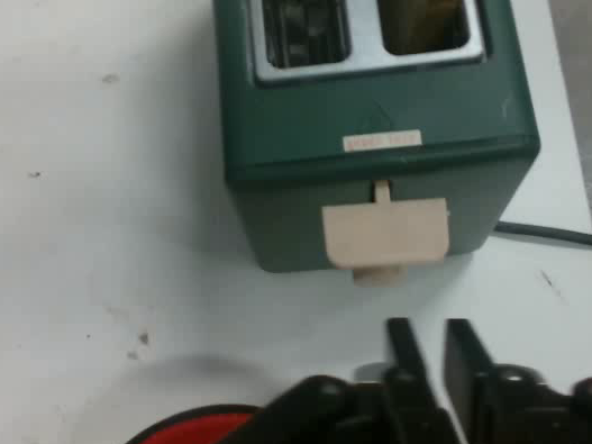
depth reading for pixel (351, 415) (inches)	5.2
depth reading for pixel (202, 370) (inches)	15.9
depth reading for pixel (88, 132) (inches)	18.0
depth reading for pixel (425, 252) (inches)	10.8
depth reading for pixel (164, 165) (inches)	17.6
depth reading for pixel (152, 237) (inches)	17.0
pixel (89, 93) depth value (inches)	18.4
